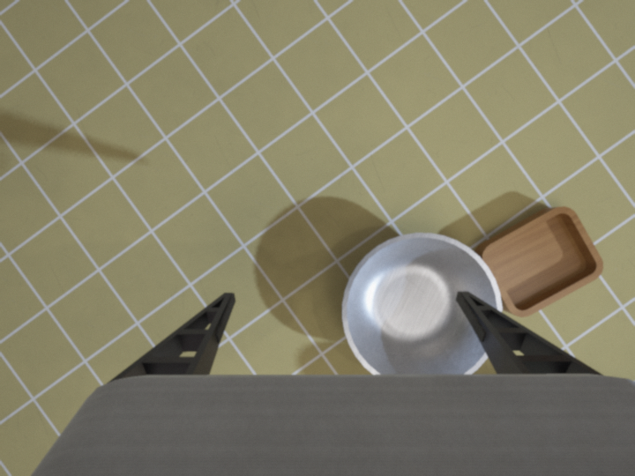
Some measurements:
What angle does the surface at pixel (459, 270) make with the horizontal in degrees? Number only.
49
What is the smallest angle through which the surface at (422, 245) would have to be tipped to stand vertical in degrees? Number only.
34
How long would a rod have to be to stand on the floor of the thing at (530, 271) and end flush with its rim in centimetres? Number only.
0.8
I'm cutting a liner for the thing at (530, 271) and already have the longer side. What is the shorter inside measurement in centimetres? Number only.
4.6
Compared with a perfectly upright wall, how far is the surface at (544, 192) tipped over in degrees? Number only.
90
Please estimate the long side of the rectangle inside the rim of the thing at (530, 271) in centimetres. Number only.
6.1
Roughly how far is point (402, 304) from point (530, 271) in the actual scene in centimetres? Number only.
9.1
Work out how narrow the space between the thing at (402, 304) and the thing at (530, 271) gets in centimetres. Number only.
1.1
